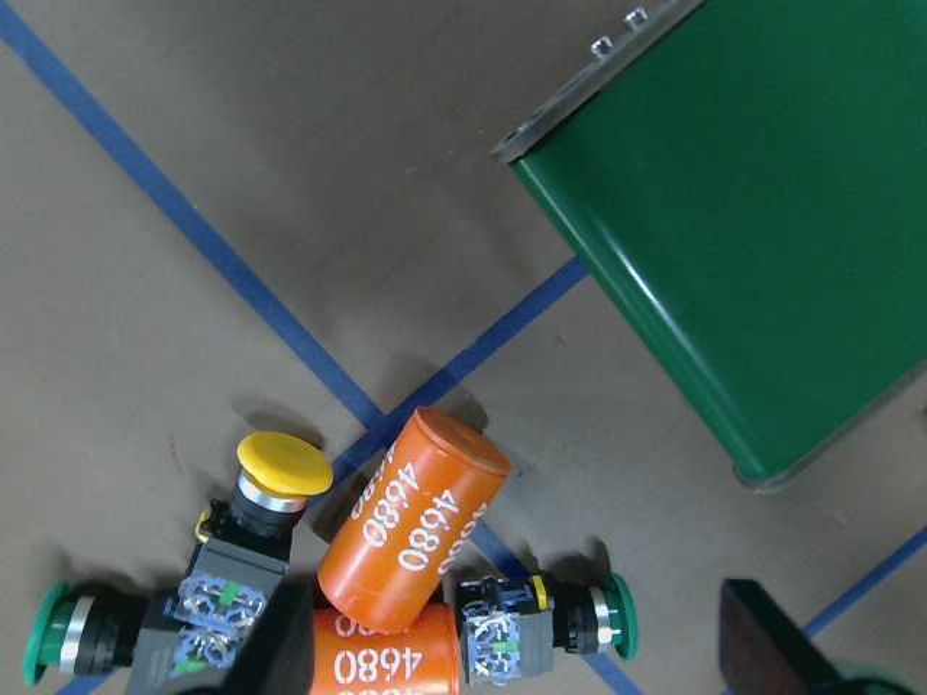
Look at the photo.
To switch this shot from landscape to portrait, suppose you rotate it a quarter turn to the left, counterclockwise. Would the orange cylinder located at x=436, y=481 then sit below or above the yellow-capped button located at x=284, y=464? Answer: Above
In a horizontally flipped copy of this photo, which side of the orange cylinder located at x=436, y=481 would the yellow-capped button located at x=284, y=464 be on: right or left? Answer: Right
